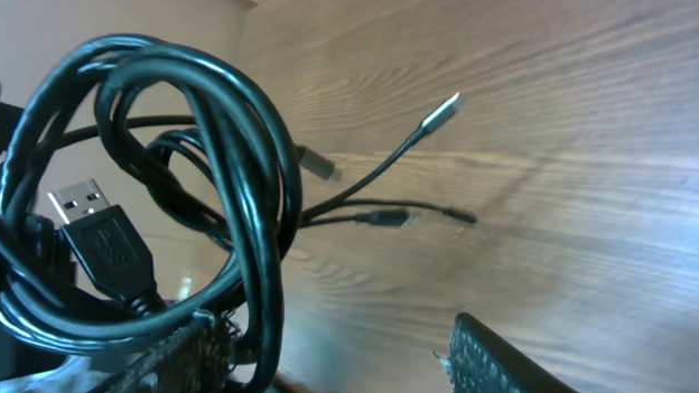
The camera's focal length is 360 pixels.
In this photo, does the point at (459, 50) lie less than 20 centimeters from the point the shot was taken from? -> no
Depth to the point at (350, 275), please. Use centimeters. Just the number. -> 49.5
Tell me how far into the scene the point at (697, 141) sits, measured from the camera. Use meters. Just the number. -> 0.267
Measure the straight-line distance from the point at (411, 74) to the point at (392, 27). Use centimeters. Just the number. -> 9.6
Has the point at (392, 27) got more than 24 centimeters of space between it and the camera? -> yes
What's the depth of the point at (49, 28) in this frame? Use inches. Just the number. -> 27.0
